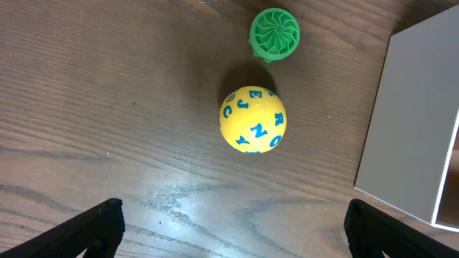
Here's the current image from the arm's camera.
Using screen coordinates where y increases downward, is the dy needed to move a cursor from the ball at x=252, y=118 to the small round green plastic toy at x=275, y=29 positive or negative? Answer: negative
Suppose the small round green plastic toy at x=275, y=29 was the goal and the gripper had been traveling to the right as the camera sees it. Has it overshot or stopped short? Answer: stopped short
